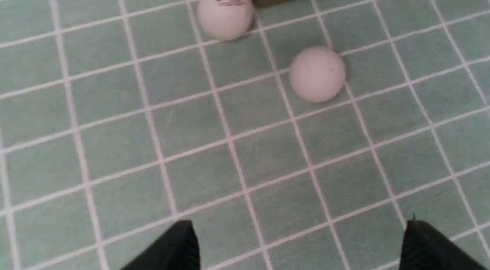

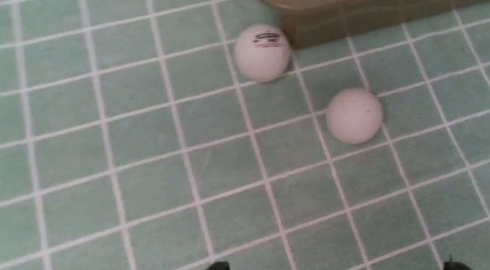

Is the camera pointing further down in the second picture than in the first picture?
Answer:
No
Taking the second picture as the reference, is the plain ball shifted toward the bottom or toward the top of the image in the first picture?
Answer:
Toward the top
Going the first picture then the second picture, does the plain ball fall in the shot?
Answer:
Yes
